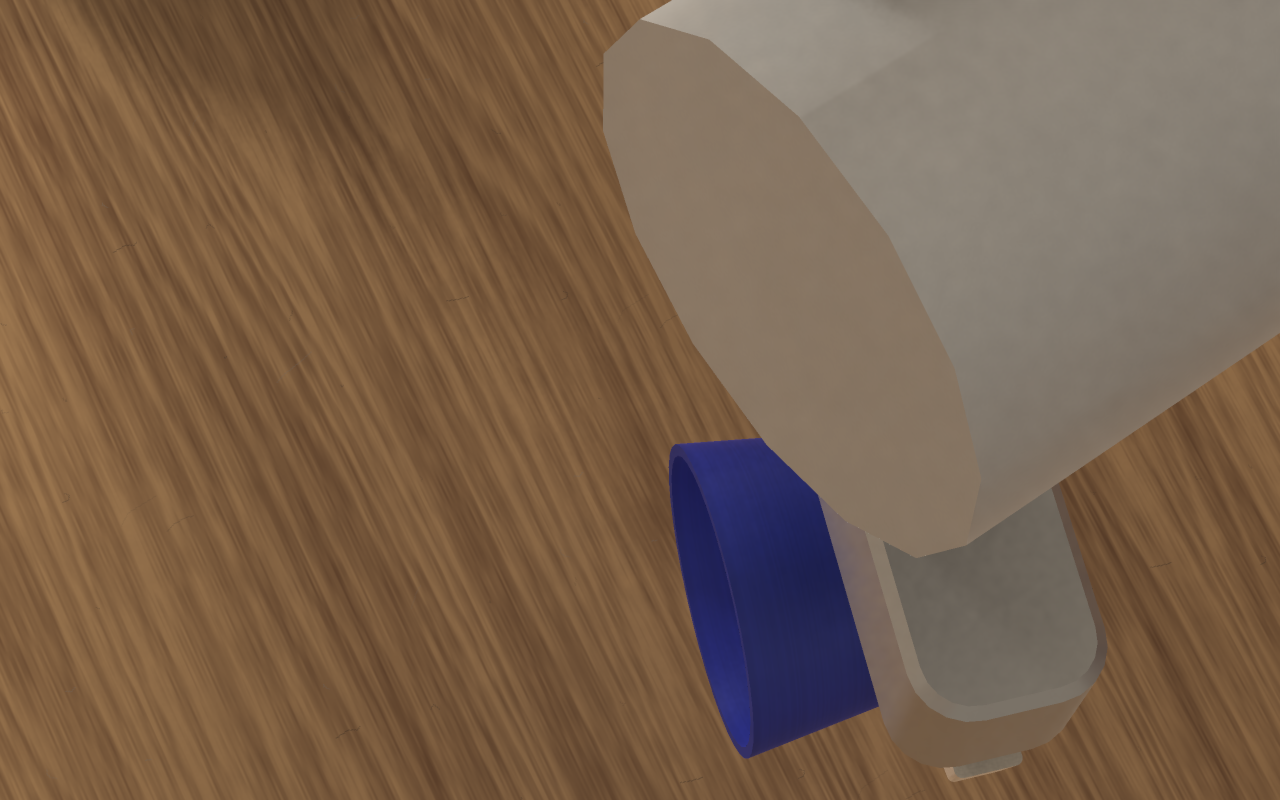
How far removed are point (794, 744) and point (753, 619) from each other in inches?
6.11

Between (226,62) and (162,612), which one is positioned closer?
(162,612)

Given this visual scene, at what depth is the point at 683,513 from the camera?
828 millimetres

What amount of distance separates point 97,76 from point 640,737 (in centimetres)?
25.9

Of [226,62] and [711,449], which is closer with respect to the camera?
[711,449]

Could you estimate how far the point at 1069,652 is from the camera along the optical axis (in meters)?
0.67

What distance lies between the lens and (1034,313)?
1.659ft

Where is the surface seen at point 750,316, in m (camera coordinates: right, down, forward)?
(0.020, -0.015, 0.566)

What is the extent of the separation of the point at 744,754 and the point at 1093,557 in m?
0.18

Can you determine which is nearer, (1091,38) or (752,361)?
(1091,38)

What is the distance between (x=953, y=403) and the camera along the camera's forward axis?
1.669 feet

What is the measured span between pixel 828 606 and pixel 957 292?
10.69 inches

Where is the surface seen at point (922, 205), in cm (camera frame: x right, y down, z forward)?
(4.5, -3.1, 49.8)

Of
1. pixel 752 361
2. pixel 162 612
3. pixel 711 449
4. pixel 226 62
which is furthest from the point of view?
pixel 226 62

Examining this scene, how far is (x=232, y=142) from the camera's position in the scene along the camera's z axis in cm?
93.8

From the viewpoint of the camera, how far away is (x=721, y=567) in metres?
0.83

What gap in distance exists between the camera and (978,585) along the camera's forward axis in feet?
2.23

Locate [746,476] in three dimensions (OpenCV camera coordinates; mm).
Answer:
(27, 19, 773)

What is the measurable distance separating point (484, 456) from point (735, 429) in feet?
0.25

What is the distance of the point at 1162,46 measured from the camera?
513 mm

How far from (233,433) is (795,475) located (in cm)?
20.7

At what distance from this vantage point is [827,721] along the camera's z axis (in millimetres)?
785

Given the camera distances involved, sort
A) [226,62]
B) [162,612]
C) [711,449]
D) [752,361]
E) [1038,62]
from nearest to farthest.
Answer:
[1038,62]
[752,361]
[711,449]
[162,612]
[226,62]
